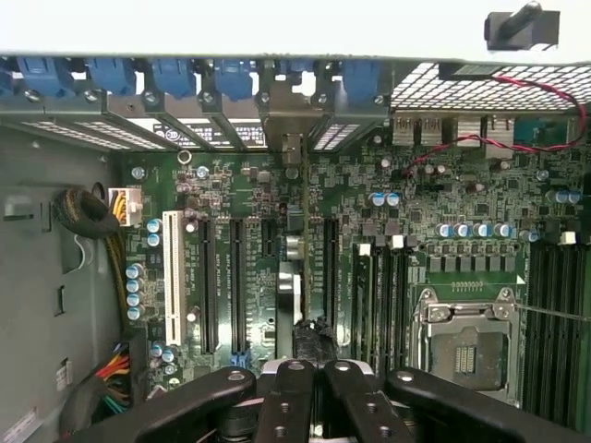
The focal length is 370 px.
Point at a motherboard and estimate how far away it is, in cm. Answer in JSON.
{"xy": [413, 257], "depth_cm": 24.6}
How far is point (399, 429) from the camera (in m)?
0.076
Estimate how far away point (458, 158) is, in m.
0.242
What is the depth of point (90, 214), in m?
0.187
